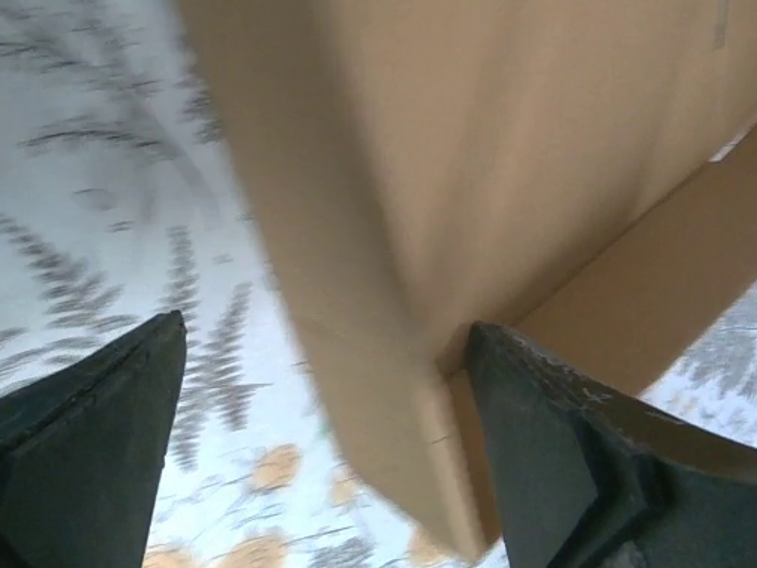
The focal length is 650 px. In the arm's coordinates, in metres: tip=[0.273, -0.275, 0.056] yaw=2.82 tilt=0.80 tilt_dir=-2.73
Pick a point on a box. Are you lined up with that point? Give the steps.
Box: pixel (492, 57)
Going straight down, the gripper lands at: (231, 274)
Error right in the image ≈ 0.098 m
Error up in the image ≈ 0.056 m
Image right, in the arm's axes = (cos(yaw), sin(yaw)) = (cos(2.82), sin(2.82)) = (-0.949, 0.316)
Image up, in the arm's axes = (-sin(yaw), cos(yaw)) = (-0.316, -0.949)
Move = error right * image right + error up * image up = 0.098 * (-0.949, 0.316) + 0.056 * (-0.316, -0.949) = (-0.111, -0.022) m
Goal = tip + move = (0.273, -0.275) + (-0.111, -0.022) = (0.162, -0.297) m
Length of the move = sqrt((-0.111)^2 + (-0.022)^2) = 0.113 m
Lined up (within 0.02 m)? 0.113 >= 0.02, so no
